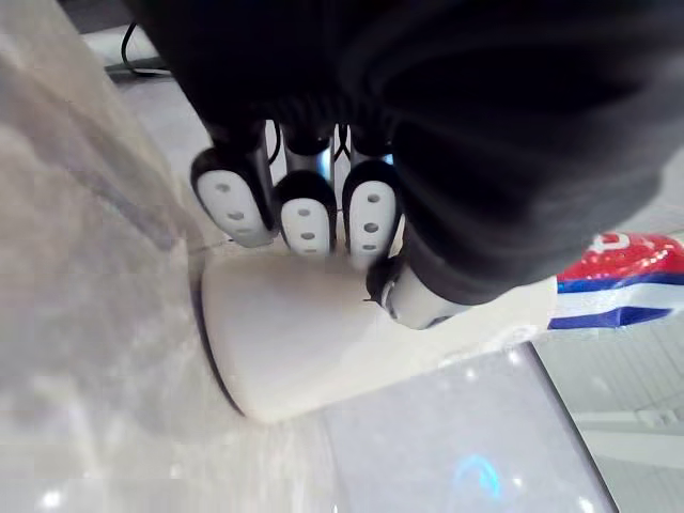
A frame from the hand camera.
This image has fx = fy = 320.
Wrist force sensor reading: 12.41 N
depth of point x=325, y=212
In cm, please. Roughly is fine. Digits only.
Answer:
11
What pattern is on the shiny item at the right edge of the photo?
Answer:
It has bands of red, blue and white.
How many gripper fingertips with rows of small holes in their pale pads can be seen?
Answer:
Three fingertips with holes in their pale pads can be seen.
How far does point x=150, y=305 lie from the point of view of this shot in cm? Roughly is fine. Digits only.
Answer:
10
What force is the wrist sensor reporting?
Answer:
The wrist sensor is reporting 12.41 N.
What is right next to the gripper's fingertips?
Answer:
A smooth cream-coloured cylindrical object is right next to the fingertips.
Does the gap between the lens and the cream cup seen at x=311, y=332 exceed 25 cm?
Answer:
No
